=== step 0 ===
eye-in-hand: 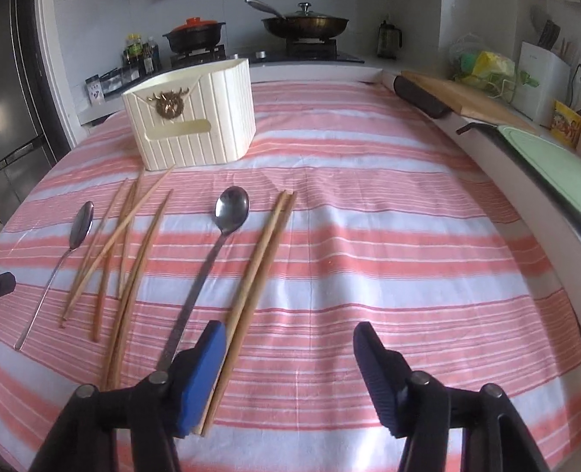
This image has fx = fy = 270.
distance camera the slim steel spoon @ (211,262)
About 21.2 centimetres

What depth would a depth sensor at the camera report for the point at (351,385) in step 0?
About 13.5 centimetres

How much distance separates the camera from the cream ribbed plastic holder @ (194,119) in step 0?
About 28.3 centimetres

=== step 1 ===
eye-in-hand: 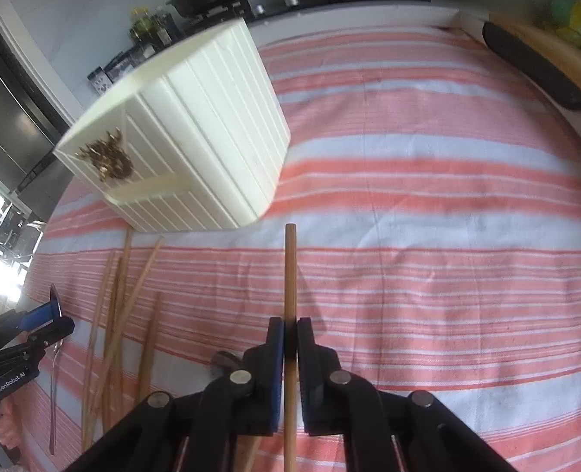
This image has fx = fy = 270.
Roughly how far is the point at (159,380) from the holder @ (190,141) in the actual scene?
About 15.3 centimetres

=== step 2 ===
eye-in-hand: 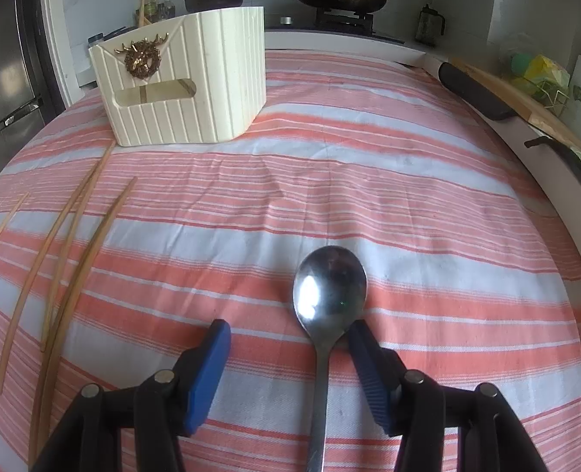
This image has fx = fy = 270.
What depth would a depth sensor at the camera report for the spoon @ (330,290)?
About 12.4 centimetres

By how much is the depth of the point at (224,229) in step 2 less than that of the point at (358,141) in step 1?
4.7 centimetres

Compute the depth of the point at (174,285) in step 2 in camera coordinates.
About 13.2 centimetres

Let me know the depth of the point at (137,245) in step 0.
About 22.9 centimetres

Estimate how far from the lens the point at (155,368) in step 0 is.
About 14.5 centimetres

